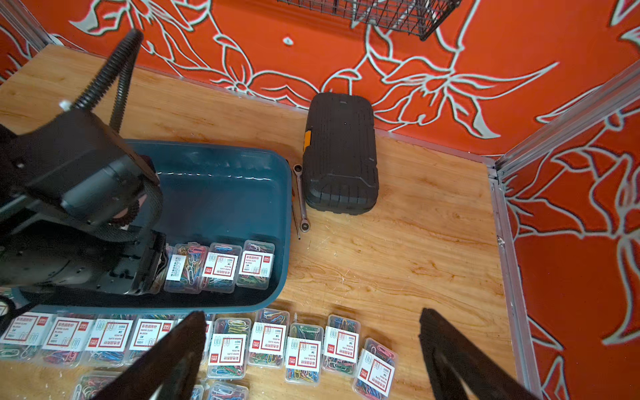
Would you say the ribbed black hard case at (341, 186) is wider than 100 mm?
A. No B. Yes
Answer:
B
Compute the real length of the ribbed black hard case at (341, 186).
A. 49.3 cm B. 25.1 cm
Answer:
B
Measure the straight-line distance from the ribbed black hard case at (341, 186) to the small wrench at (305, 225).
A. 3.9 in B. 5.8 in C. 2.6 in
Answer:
A
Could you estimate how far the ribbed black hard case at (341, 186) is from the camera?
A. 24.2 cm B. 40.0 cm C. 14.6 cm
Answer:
B
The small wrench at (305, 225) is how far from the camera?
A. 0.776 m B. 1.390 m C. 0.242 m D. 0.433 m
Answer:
D
